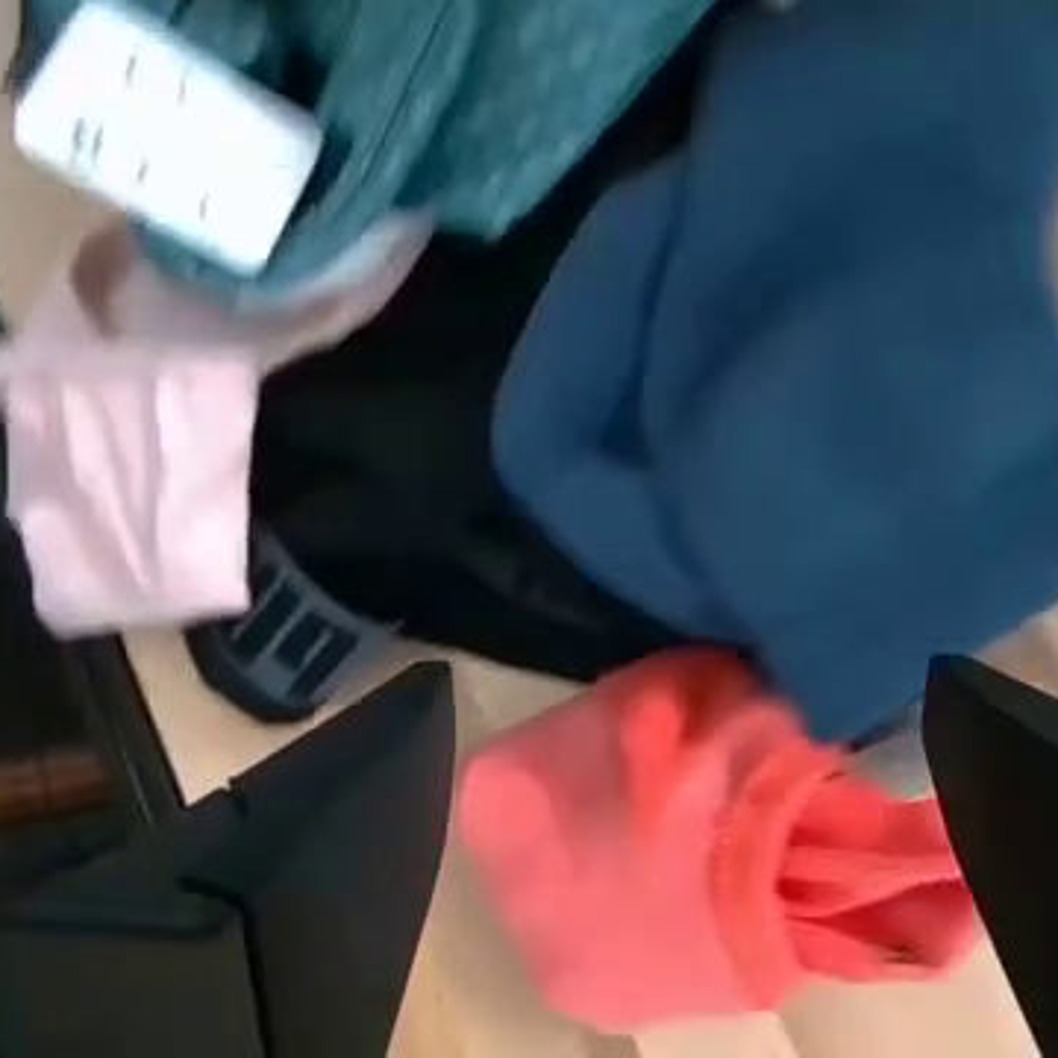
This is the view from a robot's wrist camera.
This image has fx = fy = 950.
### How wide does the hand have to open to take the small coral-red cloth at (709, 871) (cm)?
9.2 centimetres wide.

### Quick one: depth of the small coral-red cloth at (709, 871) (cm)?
Roughly 19.7 centimetres from the viewpoint.

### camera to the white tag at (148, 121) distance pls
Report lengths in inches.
About 7.6 inches from the camera.

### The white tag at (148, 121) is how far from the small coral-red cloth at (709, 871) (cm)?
About 19.3 centimetres, straight-line.

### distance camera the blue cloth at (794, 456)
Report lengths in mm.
Approximately 181 millimetres.

